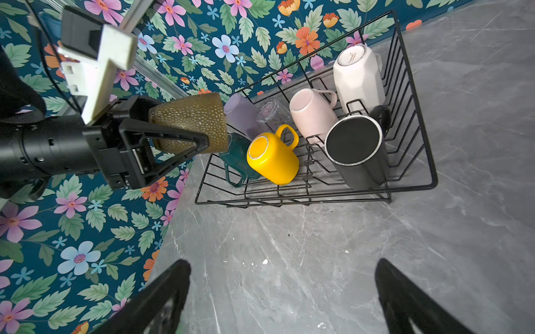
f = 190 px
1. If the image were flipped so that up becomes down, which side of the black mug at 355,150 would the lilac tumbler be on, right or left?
left
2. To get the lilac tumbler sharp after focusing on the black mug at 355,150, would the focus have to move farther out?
yes
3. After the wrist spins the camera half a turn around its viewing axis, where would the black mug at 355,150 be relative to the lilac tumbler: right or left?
left
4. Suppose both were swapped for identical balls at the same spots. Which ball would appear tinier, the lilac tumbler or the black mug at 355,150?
the lilac tumbler
